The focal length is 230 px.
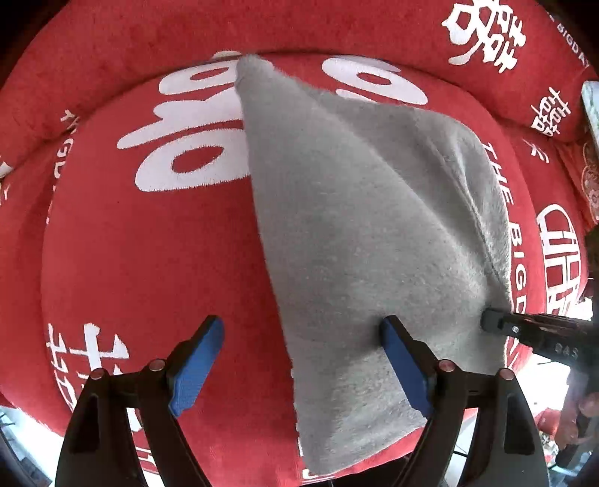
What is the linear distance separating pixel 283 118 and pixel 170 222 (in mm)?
123

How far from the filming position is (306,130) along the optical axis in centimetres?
14.6

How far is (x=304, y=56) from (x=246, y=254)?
0.278m

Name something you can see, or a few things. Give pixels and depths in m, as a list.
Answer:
- small grey fleece cloth (356, 224): 0.131 m
- red plush cushion (149, 244): 0.165 m

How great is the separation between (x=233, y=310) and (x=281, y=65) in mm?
287

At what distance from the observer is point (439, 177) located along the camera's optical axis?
6.00 inches

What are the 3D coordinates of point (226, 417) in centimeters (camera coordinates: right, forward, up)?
(-6.2, 15.0, -13.6)

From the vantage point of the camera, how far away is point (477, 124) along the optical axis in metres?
0.250

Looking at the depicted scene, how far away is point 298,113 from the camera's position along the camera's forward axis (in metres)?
0.151

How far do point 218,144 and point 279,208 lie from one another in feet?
0.348

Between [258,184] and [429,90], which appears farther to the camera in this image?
[429,90]

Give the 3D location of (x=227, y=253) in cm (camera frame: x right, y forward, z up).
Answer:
(-5.5, 17.0, 0.0)

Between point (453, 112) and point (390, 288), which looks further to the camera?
point (453, 112)

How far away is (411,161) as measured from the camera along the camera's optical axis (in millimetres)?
158

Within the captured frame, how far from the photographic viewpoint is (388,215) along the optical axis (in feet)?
0.443

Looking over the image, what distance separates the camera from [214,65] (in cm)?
21.4

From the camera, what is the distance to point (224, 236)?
172mm

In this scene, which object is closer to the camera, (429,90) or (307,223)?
(307,223)
